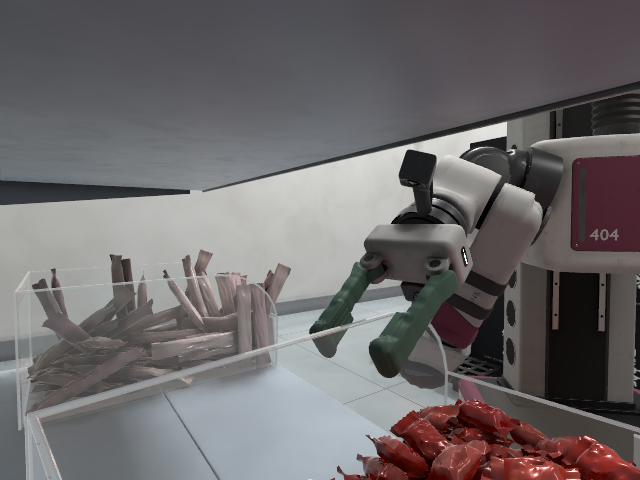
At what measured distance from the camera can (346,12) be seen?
12.9cm

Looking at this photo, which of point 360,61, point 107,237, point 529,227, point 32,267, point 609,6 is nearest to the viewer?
point 609,6

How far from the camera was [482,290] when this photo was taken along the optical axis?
1.264 feet

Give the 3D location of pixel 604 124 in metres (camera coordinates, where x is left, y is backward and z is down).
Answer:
(-0.443, -0.576, -0.180)

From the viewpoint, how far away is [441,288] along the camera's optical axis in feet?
0.918

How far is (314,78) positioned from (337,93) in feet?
0.081

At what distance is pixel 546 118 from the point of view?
27.67 inches

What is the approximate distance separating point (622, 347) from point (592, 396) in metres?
0.109

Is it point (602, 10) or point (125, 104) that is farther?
point (125, 104)

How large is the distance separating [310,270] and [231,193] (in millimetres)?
767

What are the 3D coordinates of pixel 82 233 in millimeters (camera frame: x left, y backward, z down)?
(1160, -1810, -32)

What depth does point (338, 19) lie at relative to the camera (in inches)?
5.24

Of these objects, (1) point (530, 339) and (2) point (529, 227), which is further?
(1) point (530, 339)

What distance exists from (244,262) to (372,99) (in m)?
2.159

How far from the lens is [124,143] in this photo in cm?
33.0

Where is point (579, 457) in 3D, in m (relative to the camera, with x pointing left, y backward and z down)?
(-0.171, -0.244, 0.143)

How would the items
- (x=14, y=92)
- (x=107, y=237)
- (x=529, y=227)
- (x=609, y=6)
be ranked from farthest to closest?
(x=107, y=237), (x=529, y=227), (x=14, y=92), (x=609, y=6)

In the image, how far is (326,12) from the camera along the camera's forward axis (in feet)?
0.422

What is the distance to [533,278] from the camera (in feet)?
2.355

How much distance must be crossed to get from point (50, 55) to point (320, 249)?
2.487 meters

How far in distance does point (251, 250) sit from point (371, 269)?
205.4 centimetres

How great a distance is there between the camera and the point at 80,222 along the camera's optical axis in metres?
1.804

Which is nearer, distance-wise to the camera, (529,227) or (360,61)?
(360,61)
